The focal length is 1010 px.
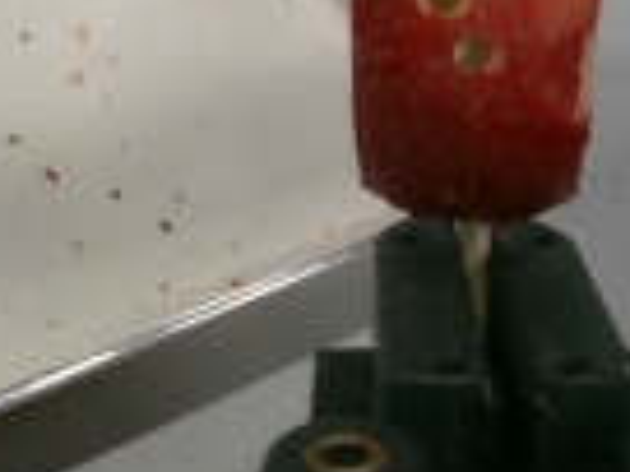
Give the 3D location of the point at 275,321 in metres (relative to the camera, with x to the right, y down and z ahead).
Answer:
(-0.006, 0.014, 0.160)

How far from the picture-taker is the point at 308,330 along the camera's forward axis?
6.33 inches

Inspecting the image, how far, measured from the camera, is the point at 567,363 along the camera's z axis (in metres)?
0.074

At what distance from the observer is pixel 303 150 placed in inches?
7.08

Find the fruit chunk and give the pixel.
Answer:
[479, 43]

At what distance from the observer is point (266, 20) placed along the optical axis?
0.648 feet

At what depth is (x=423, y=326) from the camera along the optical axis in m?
0.081

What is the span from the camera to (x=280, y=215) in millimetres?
170

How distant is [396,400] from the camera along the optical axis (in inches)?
2.94

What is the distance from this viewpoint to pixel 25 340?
0.144 meters
